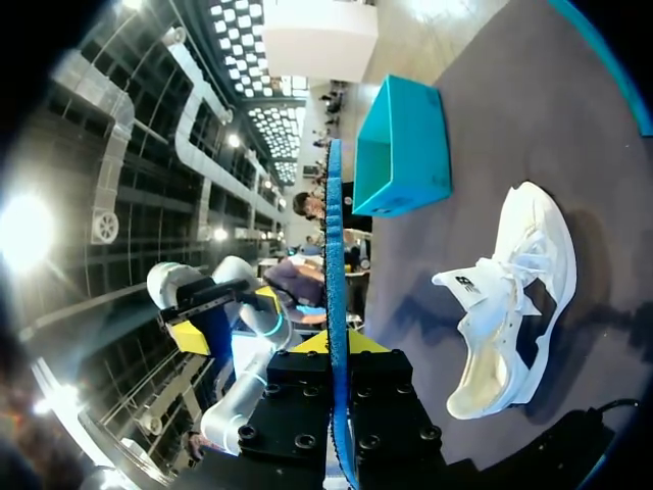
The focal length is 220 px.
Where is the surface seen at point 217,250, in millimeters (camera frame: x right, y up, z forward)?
(-4136, 10, 6411)

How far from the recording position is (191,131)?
160.61 inches

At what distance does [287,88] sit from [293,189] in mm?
3609

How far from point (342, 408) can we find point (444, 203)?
0.450 metres

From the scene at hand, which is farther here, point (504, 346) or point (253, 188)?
point (253, 188)

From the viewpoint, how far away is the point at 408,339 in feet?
1.779

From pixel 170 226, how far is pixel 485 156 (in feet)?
20.186

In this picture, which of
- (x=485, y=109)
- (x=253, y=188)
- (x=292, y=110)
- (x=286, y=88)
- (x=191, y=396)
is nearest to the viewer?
(x=485, y=109)

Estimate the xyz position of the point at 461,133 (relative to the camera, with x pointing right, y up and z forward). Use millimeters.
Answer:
(247, 240, 340)

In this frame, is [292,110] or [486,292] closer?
[486,292]

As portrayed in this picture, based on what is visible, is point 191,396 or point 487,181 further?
point 191,396

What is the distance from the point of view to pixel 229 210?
6737 millimetres

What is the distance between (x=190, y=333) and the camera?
0.455ft

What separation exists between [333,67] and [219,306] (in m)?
6.079

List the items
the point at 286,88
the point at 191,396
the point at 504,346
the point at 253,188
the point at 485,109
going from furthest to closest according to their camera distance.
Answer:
the point at 253,188 > the point at 286,88 > the point at 191,396 > the point at 485,109 > the point at 504,346

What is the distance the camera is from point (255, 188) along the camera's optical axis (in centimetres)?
714.8

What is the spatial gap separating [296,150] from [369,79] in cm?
395.4

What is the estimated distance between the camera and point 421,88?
15.17 inches

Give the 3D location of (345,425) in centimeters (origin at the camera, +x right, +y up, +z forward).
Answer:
(0.2, -7.9, 7.4)

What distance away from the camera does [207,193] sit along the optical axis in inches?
216.30

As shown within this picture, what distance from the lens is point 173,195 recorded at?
4.186 meters

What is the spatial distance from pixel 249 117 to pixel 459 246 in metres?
8.229

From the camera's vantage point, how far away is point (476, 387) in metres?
0.177
